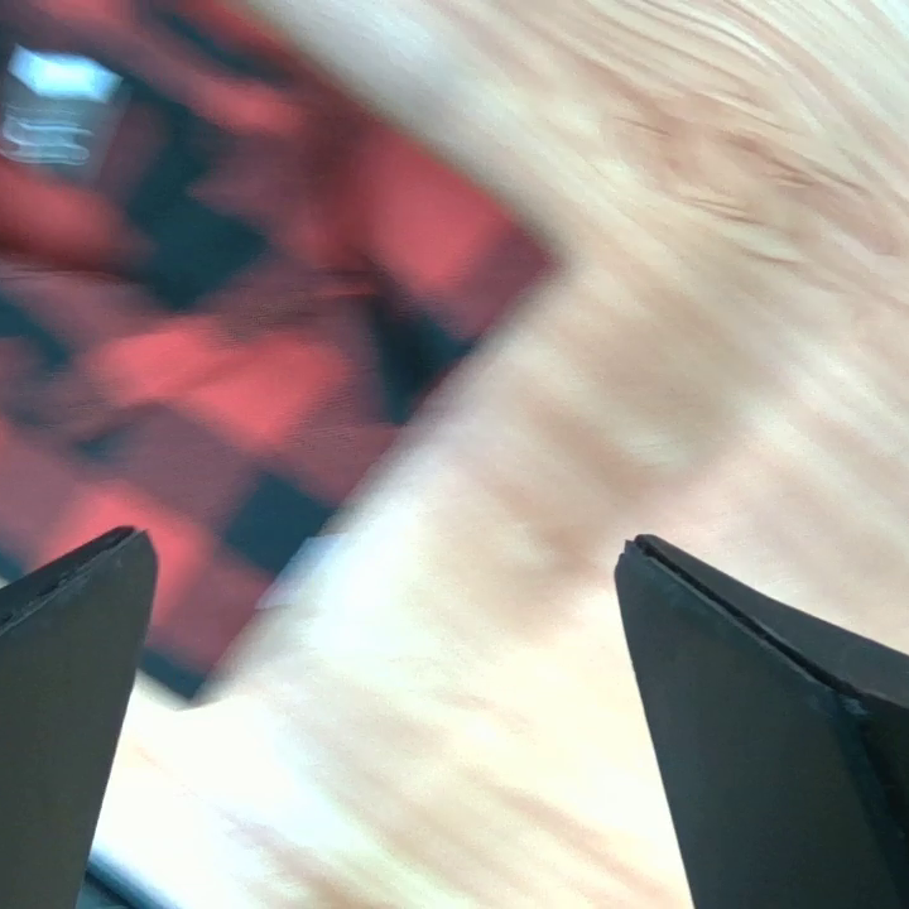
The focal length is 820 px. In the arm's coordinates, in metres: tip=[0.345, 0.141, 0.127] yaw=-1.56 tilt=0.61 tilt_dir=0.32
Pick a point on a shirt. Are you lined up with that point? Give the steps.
Shirt: at (62, 322)
Going straight down, the gripper lands at: (461, 401)
Gap right in the picture ≈ -0.137 m
Gap up in the picture ≈ 0.022 m
Picture right, in the arm's axes = (cos(yaw), sin(yaw)) = (cos(-1.56), sin(-1.56)) = (0.011, -1.000)
Picture up, in the arm's axes = (-sin(yaw), cos(yaw)) = (1.000, 0.011)
Move = gap right * picture right + gap up * picture up = -0.137 * (0.011, -1.000) + 0.022 * (1.000, 0.011) = (0.020, 0.137) m
Goal = tip + move = (0.345, 0.141) + (0.020, 0.137) = (0.365, 0.278) m
Distance to move = sqrt(0.020^2 + 0.137^2) = 0.138 m
Lined up (within 0.02 m)? 0.138 >= 0.02, so no
